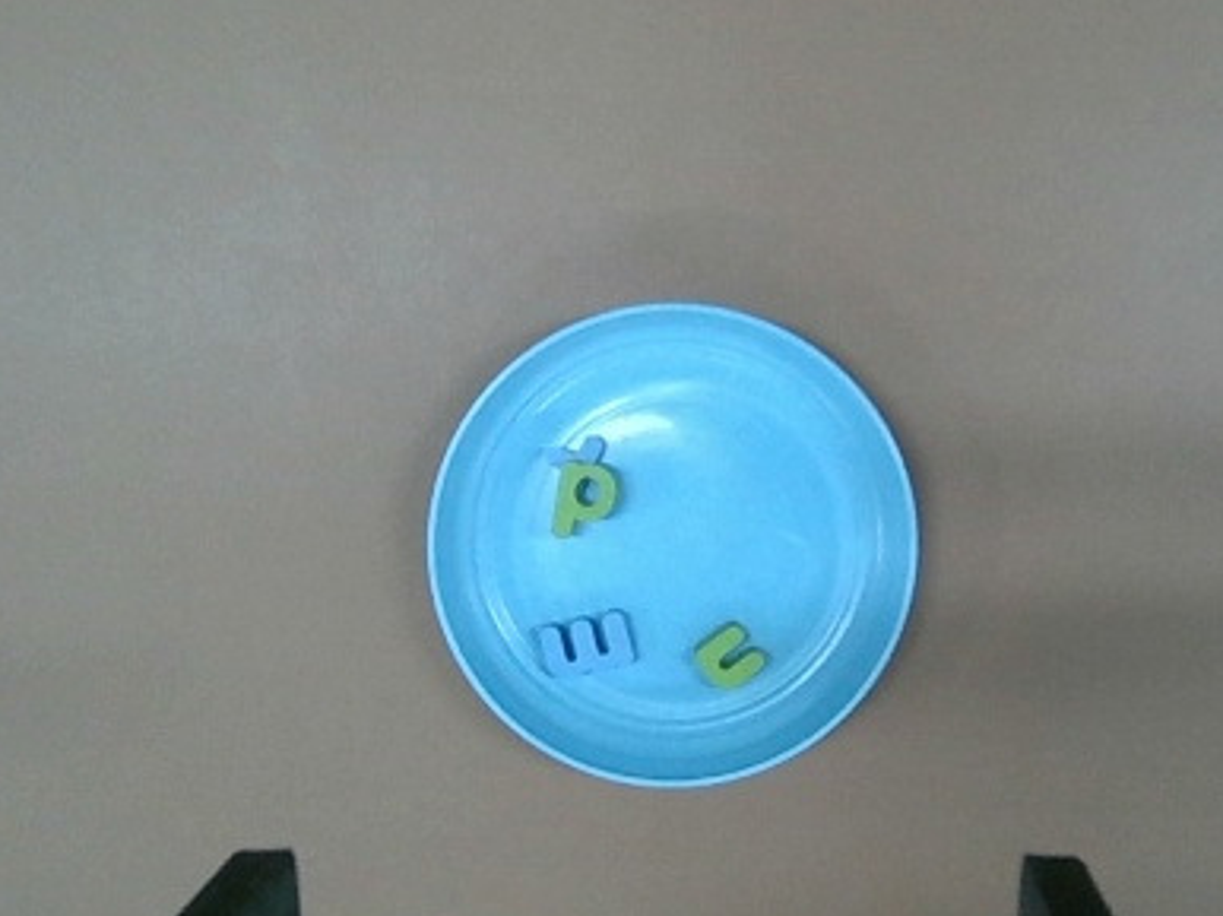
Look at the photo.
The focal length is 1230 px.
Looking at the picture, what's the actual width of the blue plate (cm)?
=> 20.0
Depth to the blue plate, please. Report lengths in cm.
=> 52.3
